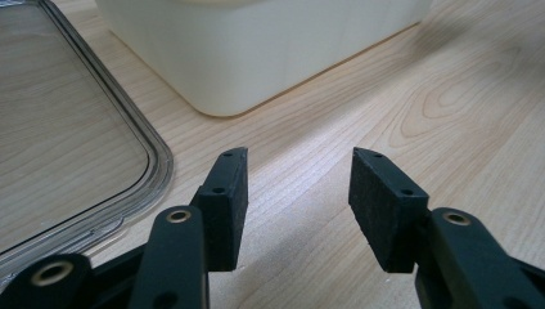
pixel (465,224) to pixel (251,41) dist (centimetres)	12.4
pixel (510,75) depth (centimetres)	23.7
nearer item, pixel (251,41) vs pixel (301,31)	pixel (251,41)
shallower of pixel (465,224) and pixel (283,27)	pixel (465,224)
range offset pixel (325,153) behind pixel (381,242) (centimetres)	8.7
